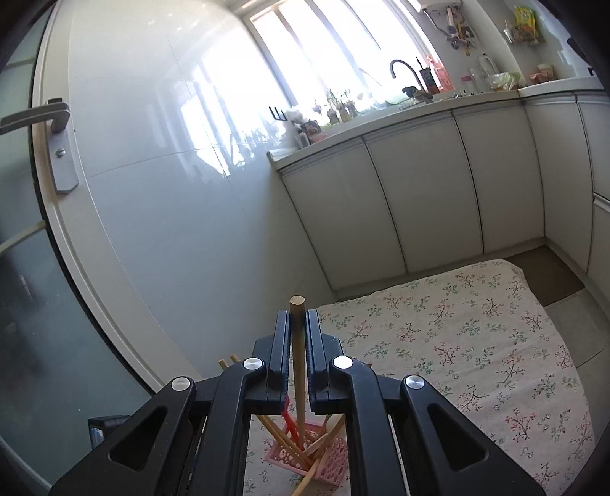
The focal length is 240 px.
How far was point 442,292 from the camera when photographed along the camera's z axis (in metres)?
0.477

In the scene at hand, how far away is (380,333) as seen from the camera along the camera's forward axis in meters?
0.480

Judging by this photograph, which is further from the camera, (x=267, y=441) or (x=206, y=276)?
(x=206, y=276)

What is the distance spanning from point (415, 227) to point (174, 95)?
3.430ft

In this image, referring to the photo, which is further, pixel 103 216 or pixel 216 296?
pixel 216 296

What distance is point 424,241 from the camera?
3.022 feet

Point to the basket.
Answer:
(332, 462)

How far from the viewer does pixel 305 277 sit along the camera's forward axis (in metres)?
1.004

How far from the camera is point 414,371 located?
0.353m

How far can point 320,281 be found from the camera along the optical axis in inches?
44.61

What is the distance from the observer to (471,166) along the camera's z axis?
2.299 feet

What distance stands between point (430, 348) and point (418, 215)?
2.182 feet

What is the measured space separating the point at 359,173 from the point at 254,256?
53.8 cm

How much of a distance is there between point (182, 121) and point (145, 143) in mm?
177

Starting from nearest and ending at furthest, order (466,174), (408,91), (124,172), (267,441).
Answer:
(267,441), (124,172), (466,174), (408,91)

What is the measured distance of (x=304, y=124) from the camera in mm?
1354

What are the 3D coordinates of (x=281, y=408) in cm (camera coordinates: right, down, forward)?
(-0.5, 5.0, 6.6)

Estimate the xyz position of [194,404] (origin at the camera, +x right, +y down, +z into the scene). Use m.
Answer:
(-0.033, 0.047, 0.059)

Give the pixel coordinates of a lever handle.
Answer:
(44, 114)

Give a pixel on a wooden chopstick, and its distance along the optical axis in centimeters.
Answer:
(297, 351), 12.1 centimeters
